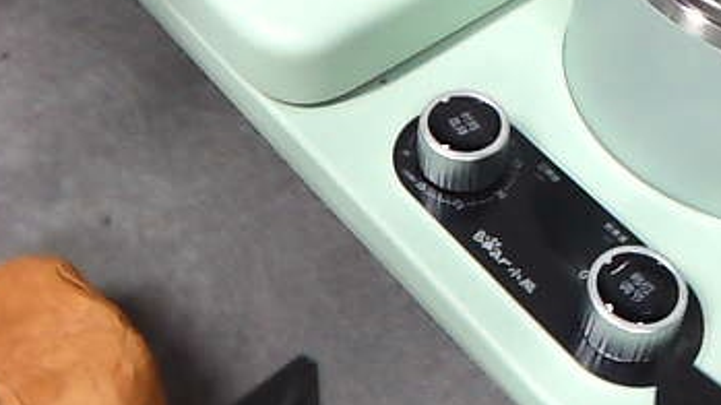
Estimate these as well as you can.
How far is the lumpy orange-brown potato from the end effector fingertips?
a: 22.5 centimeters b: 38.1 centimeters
a
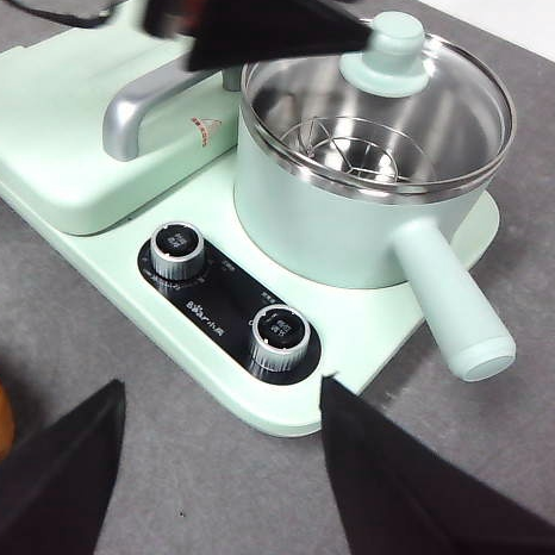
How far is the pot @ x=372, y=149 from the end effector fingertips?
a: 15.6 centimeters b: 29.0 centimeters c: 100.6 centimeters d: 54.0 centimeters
b
